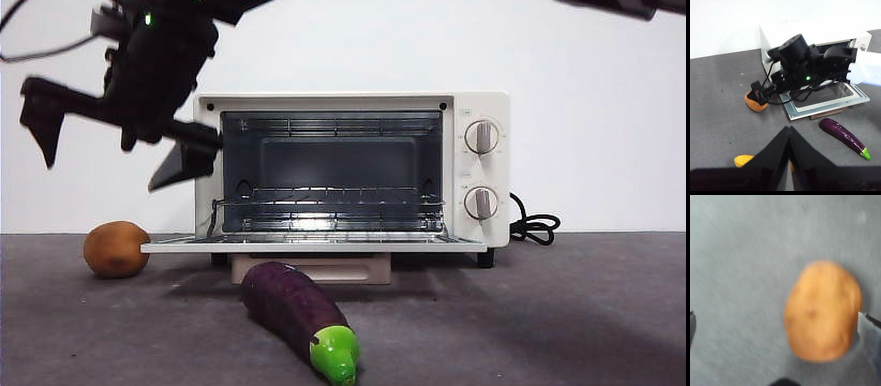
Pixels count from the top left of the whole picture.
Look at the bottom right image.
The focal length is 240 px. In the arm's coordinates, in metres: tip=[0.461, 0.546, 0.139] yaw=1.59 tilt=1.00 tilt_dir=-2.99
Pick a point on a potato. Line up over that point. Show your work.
Potato: at (823, 310)
Where the gripper would land: (796, 352)
Error right in the image: about 0.024 m
Error up in the image: about 0.025 m
Image right, in the arm's axes = (cos(yaw), sin(yaw)) = (cos(1.59), sin(1.59)) = (-0.019, 1.000)
Image up, in the arm's axes = (-sin(yaw), cos(yaw)) = (-1.000, -0.019)
Move = error right * image right + error up * image up = 0.024 * (-0.019, 1.000) + 0.025 * (-1.000, -0.019) = (-0.025, 0.024) m
Target = tip + move = (0.461, 0.546) + (-0.025, 0.024) = (0.436, 0.570) m
Distance to move = sqrt((-0.025)^2 + 0.024^2) = 0.035 m
Lined up to begin with (within 0.02 m)? 0.035 >= 0.02, so no
